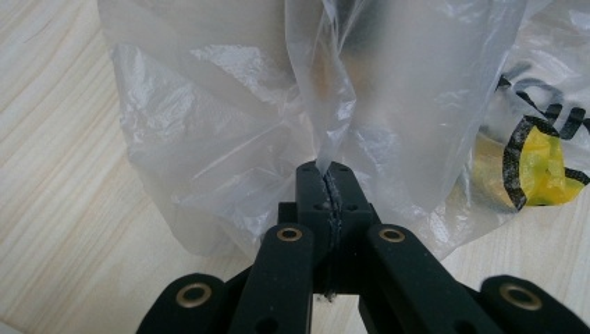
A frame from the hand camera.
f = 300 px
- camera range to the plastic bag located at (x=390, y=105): 14 centimeters
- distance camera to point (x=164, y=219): 15 centimeters
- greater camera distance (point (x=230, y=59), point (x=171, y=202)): point (x=230, y=59)
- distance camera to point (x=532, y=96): 17 centimeters
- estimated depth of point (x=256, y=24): 19 centimeters
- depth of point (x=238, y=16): 19 centimeters
